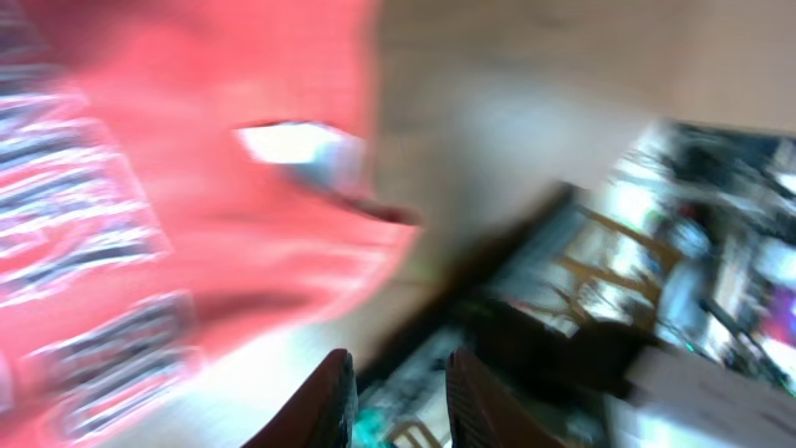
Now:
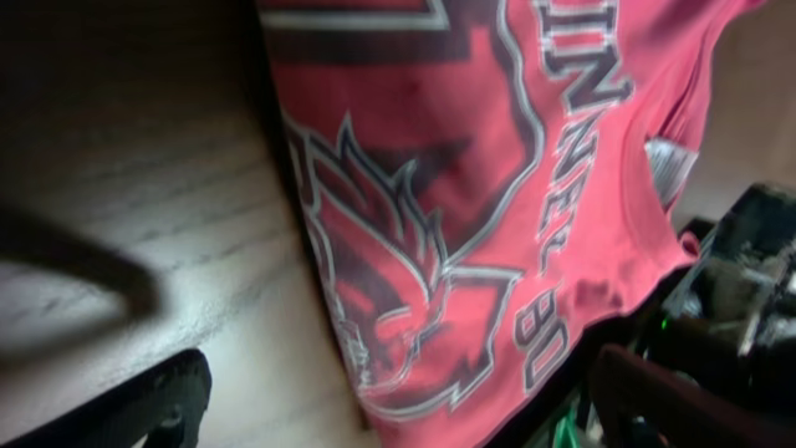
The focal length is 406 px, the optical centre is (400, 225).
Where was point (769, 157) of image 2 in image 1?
[684, 94]
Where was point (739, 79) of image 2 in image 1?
[570, 38]
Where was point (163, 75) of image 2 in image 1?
out of view
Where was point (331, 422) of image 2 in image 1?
out of view
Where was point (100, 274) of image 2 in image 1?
out of view
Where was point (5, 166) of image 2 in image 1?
out of view
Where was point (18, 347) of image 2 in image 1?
out of view
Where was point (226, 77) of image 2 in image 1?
out of view
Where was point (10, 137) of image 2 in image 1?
out of view
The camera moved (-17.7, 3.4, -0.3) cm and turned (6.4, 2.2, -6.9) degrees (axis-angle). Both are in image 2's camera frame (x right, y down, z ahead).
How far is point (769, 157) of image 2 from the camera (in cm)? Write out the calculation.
Same point in image 1: (684, 94)
Lens distortion: small
Corrected for the turn = (684, 94) rotated by (-6.4, -2.2, 6.9) degrees = (665, 177)
Parallax in x = 665 - 769 = -104 px
Pixels from centre = 665 - 400 = 265 px
Depth = (focal length * move right - pixels from centre * move ahead) / parallax = (406 * (-17.7) - 265 * (-0.3)) / (-104) = (-7186.2 - (-79.5)) / (-104) = -7106.7 / (-104) = 68.3 cm
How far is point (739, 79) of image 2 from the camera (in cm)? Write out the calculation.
Same point in image 1: (570, 38)
Lens distortion: small
Corrected for the turn = (570, 38) rotated by (-6.4, -2.2, 6.9) degrees = (563, 112)
Parallax in x = 563 - 739 = -176 px
Pixels from centre = 563 - 400 = 163 px
Depth = (focal length * move right - pixels from centre * move ahead) / parallax = (406 * (-17.7) - 163 * (-0.3)) / (-176) = (-7186.2 - (-48.9)) / (-176) = -7137.3 / (-176) = 40.6 cm
